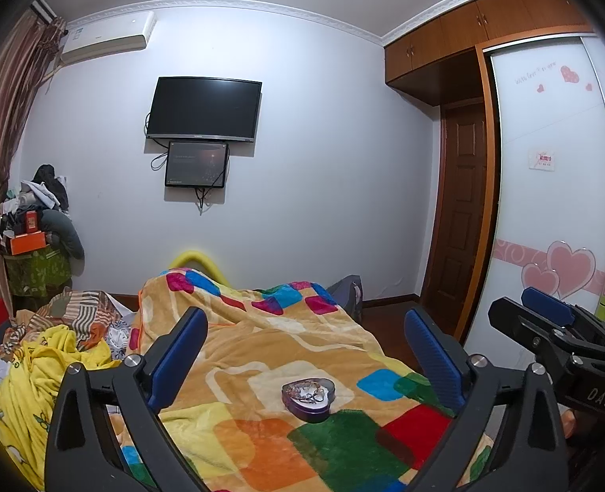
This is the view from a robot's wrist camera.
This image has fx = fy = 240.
In terms of distance to the camera, between pixel (366,343) and pixel (333,32) the larger belongs to pixel (333,32).
In terms of distance to the camera, between pixel (489,98) and pixel (411,149) the larger belongs to pixel (411,149).
In terms of distance to the camera, between pixel (232,376) and pixel (460,113) the larger belongs to pixel (460,113).
From where the picture was taken, pixel (391,231) is about 2.0 m away.
